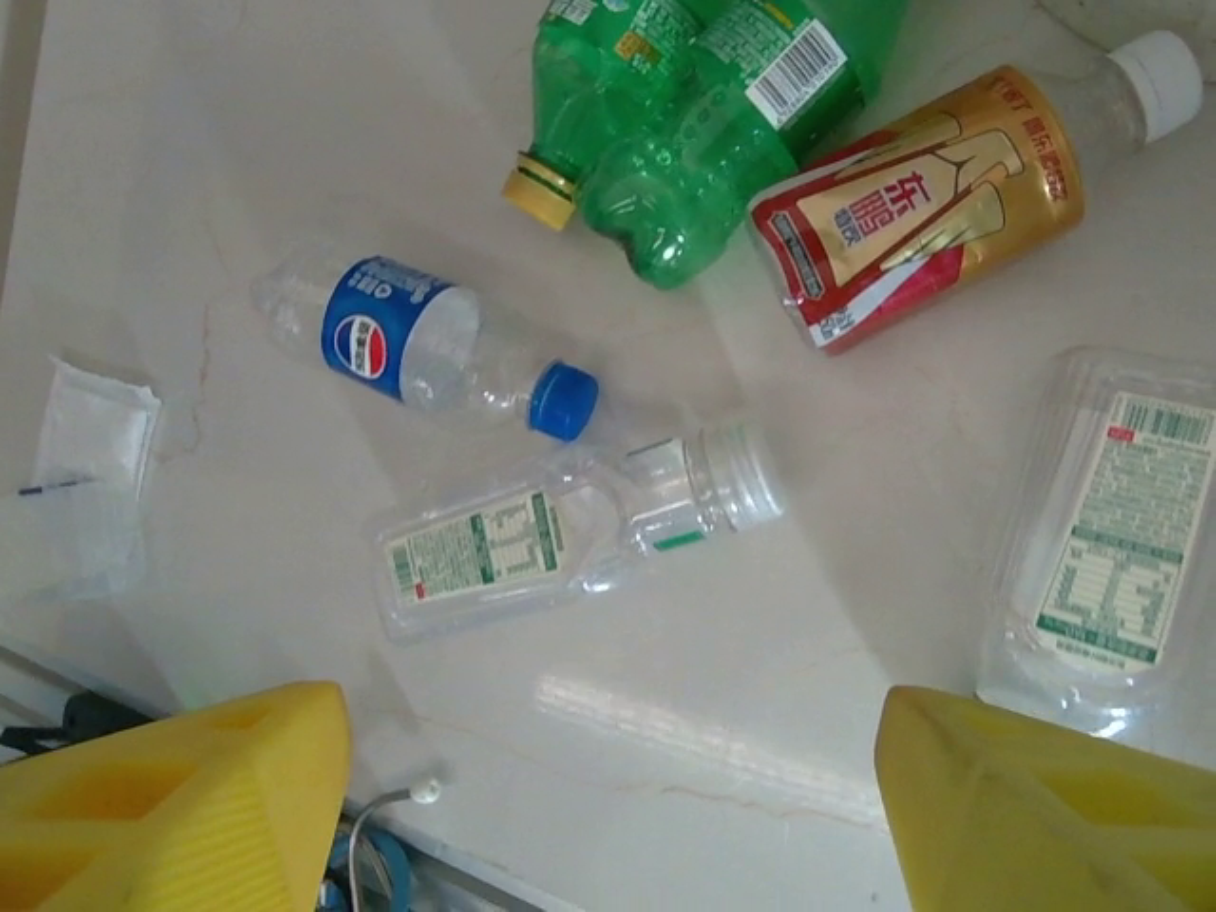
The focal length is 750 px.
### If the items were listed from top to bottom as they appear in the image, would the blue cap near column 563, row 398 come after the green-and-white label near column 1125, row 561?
No.

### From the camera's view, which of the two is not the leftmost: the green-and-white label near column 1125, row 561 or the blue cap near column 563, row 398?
The green-and-white label.

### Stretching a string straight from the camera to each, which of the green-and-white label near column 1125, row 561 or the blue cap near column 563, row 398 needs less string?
The green-and-white label.

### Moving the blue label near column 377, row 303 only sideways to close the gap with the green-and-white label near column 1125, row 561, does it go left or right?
Right.

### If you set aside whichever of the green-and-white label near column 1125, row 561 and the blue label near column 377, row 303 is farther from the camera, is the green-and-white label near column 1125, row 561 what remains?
Yes.

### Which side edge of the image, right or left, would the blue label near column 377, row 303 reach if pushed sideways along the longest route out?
Right.

